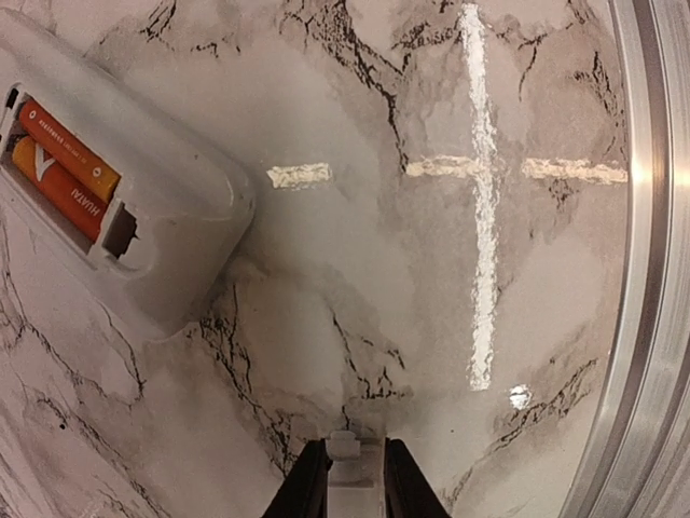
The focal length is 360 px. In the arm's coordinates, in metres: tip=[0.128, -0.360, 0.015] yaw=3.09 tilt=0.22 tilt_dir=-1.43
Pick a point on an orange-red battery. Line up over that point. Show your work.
Orange-red battery: pixel (78, 204)
Going straight down, the gripper lands at: (356, 439)
Error right in the picture ≈ -0.065 m
Error up in the picture ≈ 0.073 m
Picture right, in the arm's axes = (cos(yaw), sin(yaw)) = (cos(3.09), sin(3.09)) = (-0.999, 0.052)
Picture up, in the arm's axes = (-sin(yaw), cos(yaw)) = (-0.052, -0.999)
Move = error right * picture right + error up * picture up = -0.065 * (-0.999, 0.052) + 0.073 * (-0.052, -0.999) = (0.061, -0.076) m
Goal = tip + move = (0.128, -0.360) + (0.061, -0.076) = (0.189, -0.436) m
Length of the move = sqrt(0.061^2 + (-0.076)^2) = 0.097 m
Lined up to begin with (within 0.02 m)? 0.097 >= 0.02, so no
